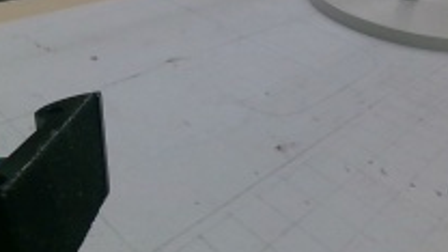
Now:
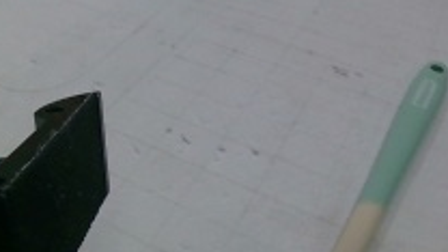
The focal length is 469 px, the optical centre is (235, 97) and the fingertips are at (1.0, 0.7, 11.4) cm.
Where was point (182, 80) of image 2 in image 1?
[379, 131]
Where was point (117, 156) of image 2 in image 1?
[333, 170]
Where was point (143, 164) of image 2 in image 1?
[352, 180]
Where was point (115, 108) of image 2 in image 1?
[329, 138]
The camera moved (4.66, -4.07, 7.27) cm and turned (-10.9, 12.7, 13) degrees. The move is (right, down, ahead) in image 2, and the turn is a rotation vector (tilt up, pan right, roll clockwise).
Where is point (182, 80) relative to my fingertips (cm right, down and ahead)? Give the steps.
Same point in image 1: (379, 131)
Lens distortion: small
With the camera's turn undone = (379, 131) rotated by (10.9, -12.7, -13) degrees = (266, 22)
Parallax in x = 266 - 182 = 84 px
Pixels from centre = 266 - 235 = 31 px
Depth = (focal length × move right - pixels from centre × move ahead) / parallax = (469 × 4.66 - 31 × 7.27) / 84 = (2185.54 - 225.37) / 84 = 1960.17 / 84 = 23.3 cm
Right of the camera = (x - centre x) × depth / focal length = (182 - 235) × 23.3 / 469 = -2.6 cm
Down from the camera = (y - centre y) × depth / focal length = (80 - 97) × 23.3 / 469 = -0.8 cm
Offset = (right, down, depth) - fingertips = (-2.6, -0.8, 23.3) - (1.0, 0.7, 11.4) = (-3.6, -1.5, 11.9) cm
Would closing now pinch that exact spot? no
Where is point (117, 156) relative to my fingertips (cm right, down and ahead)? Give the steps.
Same point in image 1: (333, 170)
Lens distortion: small
With the camera's turn undone = (333, 170) rotated by (10.9, -12.7, -13) degrees = (231, 68)
Parallax in x = 231 - 117 = 114 px
Pixels from centre = 231 - 235 = -4 px
Depth = (focal length × move right - pixels from centre × move ahead) / parallax = (469 × 4.66 - (-4) × 7.27) / 114 = (2185.54 - (-29.08)) / 114 = 2214.62 / 114 = 19.4 cm
Right of the camera = (x - centre x) × depth / focal length = (117 - 235) × 19.4 / 469 = -4.9 cm
Down from the camera = (y - centre y) × depth / focal length = (156 - 97) × 19.4 / 469 = 2.4 cm
Offset = (right, down, depth) - fingertips = (-4.9, 2.4, 19.4) - (1.0, 0.7, 11.4) = (-5.9, 1.7, 8.0) cm
Would closing now pinch that exact spot? no
